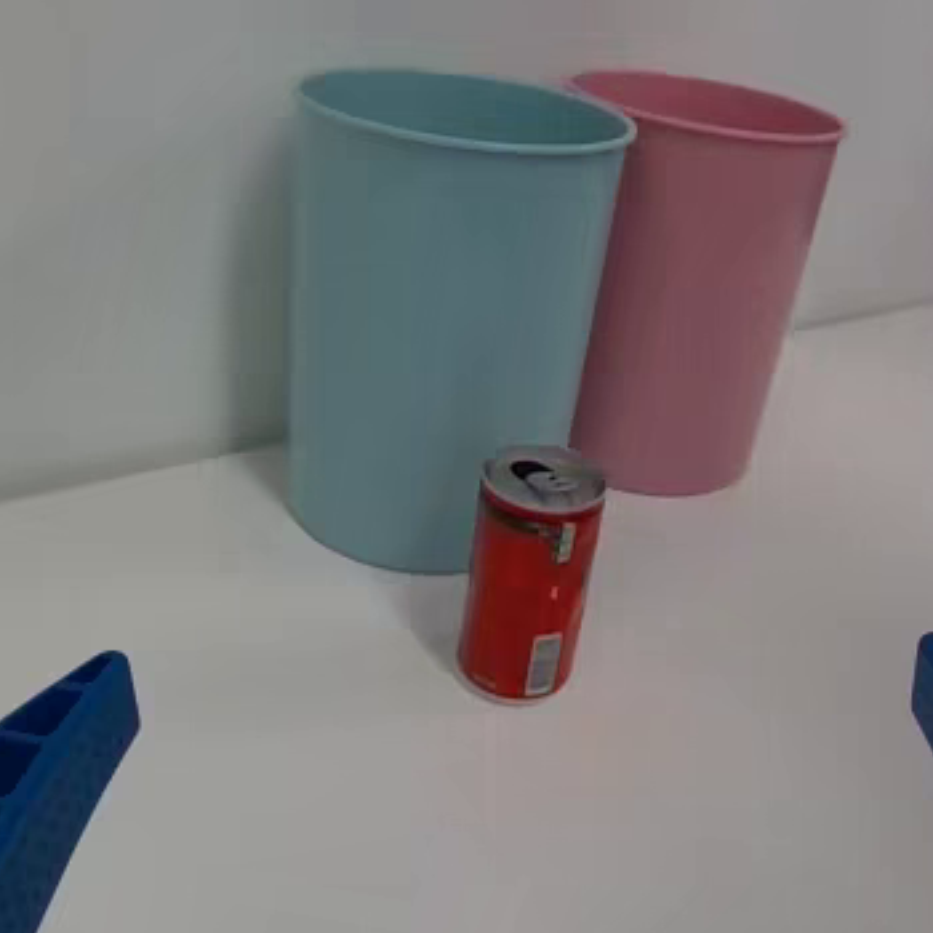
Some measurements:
> Looking at the can at (531, 569), how wide is it (inches)? Just the number.
1.8
> length the can at (531, 569) please
(Unit: inches) Just the number.
4.1
> Report the depth value at the can at (531, 569). (Unit: inches) Just the number.
16.0
